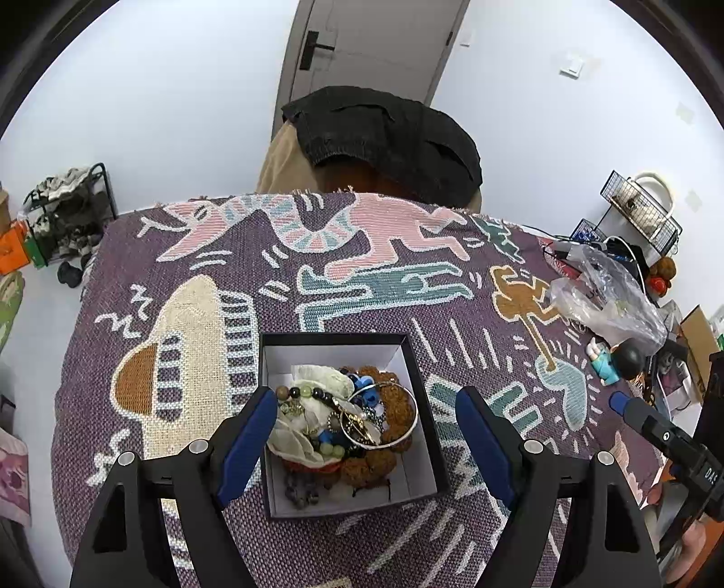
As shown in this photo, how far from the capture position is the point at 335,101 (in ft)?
1.49

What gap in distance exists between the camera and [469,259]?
1.320ft

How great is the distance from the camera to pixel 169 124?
36.20 inches

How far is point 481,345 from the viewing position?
29.6 centimetres

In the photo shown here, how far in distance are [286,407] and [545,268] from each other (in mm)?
534

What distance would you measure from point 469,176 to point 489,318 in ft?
1.37

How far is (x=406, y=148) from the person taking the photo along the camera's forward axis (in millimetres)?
535

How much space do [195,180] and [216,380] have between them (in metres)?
1.59

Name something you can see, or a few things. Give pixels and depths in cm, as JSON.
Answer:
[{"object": "cloth", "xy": [190, 253], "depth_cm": 27.3}, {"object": "box", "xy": [405, 364], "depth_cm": 19.4}]

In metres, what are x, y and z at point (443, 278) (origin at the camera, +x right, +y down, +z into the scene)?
(0.102, -0.047, 0.351)

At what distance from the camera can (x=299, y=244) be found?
1.068ft

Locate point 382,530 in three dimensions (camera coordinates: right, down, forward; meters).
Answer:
(0.013, 0.156, 0.157)

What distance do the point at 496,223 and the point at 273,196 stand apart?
414 millimetres

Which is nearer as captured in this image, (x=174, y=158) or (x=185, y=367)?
(x=185, y=367)

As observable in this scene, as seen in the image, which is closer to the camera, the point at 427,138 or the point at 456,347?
the point at 456,347

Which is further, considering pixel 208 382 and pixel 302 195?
pixel 302 195

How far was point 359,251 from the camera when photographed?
1.125 feet

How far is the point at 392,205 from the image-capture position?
1.294ft
